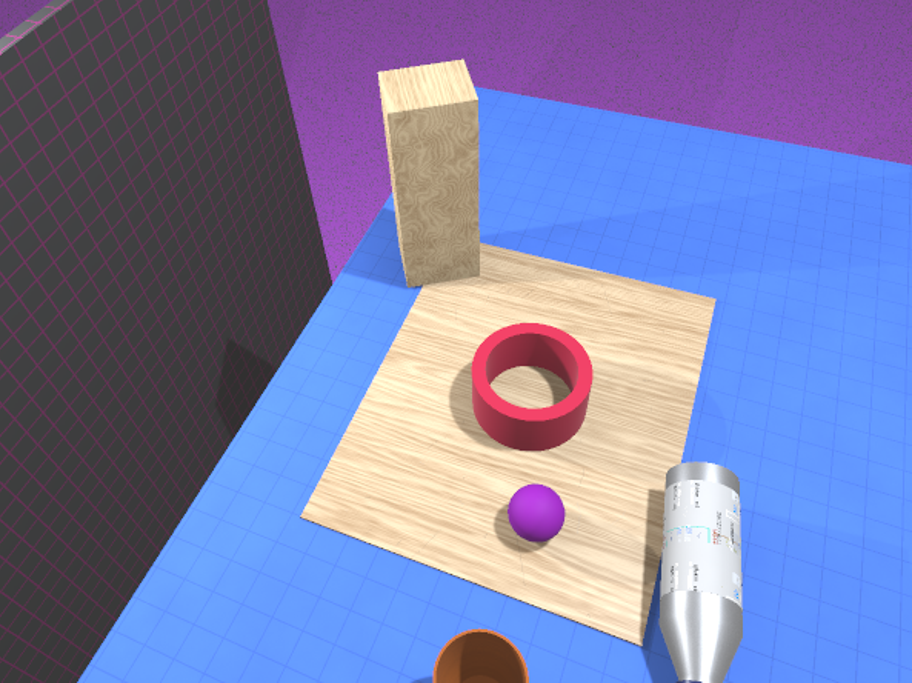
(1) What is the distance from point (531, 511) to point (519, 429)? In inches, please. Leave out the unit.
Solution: 2.9
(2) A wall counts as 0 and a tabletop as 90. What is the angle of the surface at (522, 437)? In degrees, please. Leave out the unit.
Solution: 0
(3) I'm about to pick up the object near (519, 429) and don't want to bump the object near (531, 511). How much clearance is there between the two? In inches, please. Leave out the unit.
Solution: 1.7
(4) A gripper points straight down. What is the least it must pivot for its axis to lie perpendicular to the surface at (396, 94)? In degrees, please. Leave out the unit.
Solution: 0
